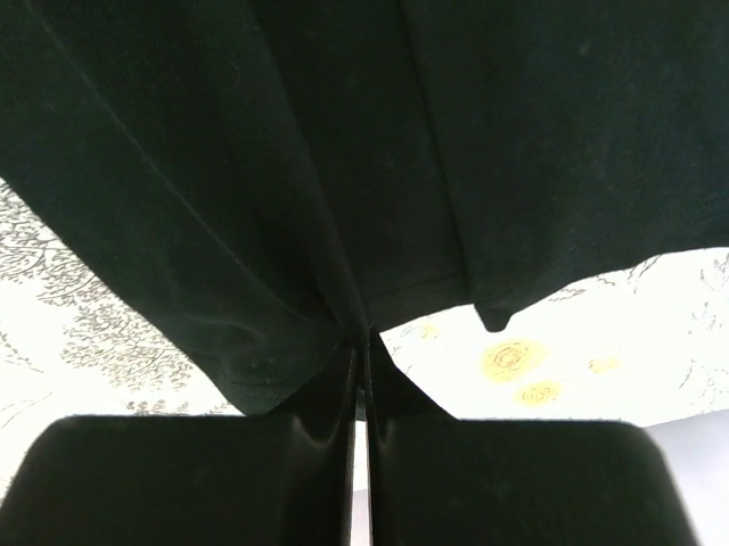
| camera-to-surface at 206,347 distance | 188 mm. |
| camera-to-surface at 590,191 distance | 150 mm. |
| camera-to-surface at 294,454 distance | 38 mm. |
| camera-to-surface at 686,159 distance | 147 mm. |
